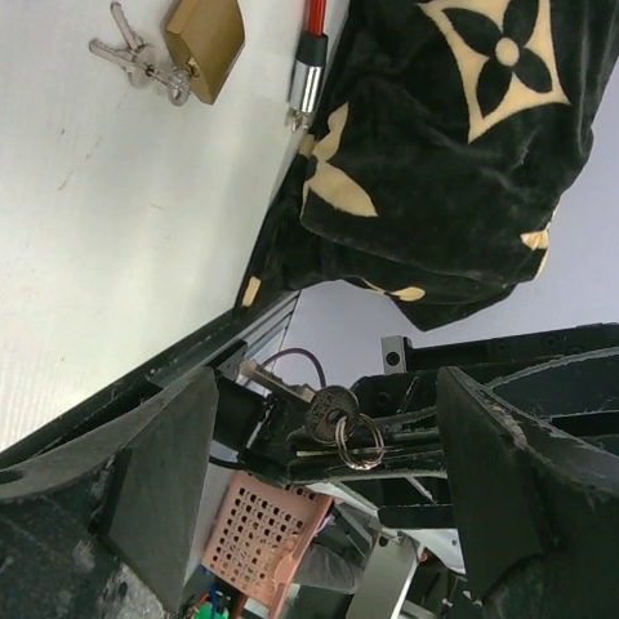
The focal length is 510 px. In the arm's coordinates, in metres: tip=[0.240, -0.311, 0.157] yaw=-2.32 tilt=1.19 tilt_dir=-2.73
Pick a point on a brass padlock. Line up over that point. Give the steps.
Brass padlock: pixel (204, 31)
Where the gripper would land: (323, 373)
Gap right in the picture ≈ 0.145 m, after correcting for the viewing angle (in raw pixels, the point is left of the landing spot)
Gap up in the picture ≈ -0.048 m, after correcting for the viewing angle (in raw pixels, the point is above the landing spot)
Picture right, in the arm's axes = (cos(yaw), sin(yaw)) = (cos(-2.32), sin(-2.32)) = (-0.681, -0.732)
Picture up, in the arm's axes = (-sin(yaw), cos(yaw)) = (0.732, -0.681)
Move = gap right · picture right + gap up · picture up = 0.145 · (-0.681, -0.732) + (-0.048) · (0.732, -0.681) = (-0.134, -0.073) m
Target = tip + move = (0.240, -0.311) + (-0.134, -0.073) = (0.106, -0.384) m
Distance to move = √((-0.134)² + (-0.073)²) = 0.153 m
Lined up before moving (within 0.02 m)? 0.153 ≥ 0.02, so no
